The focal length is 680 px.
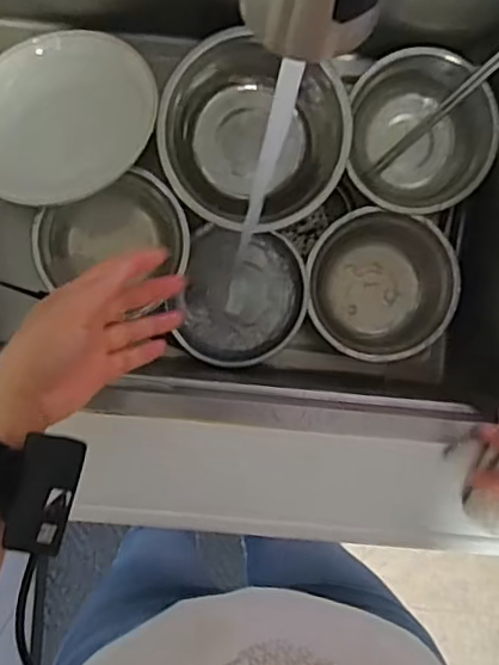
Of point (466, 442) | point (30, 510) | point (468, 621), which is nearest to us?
point (30, 510)

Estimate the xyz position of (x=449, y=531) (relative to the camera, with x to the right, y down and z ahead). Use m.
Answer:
(0.160, 0.161, 0.548)

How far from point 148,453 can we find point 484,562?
1.150 m

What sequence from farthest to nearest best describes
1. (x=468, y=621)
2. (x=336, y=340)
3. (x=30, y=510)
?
(x=468, y=621) > (x=336, y=340) > (x=30, y=510)

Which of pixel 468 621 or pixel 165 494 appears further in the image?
pixel 468 621

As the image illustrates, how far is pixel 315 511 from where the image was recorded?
583mm

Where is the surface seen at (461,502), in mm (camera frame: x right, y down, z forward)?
(167, 135, 543)

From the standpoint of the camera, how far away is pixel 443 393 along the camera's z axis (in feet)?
2.512

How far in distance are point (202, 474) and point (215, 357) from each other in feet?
0.558

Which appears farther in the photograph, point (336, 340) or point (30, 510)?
point (336, 340)

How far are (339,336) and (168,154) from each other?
25.0 cm

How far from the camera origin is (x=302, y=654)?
1.127 feet

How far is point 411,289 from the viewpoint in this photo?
0.763 m

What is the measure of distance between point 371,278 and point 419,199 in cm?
9.4

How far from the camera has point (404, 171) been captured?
2.608 ft

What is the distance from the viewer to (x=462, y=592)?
140.5 centimetres

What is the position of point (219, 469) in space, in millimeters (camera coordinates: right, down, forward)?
(-27, 121, 589)

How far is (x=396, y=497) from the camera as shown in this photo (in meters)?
0.561

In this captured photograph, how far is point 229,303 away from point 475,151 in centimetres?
29.1

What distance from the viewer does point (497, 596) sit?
4.900 feet

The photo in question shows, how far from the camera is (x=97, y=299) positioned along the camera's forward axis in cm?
42.6

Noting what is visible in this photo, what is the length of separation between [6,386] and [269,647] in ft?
0.689

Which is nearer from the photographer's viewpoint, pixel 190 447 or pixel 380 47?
pixel 190 447
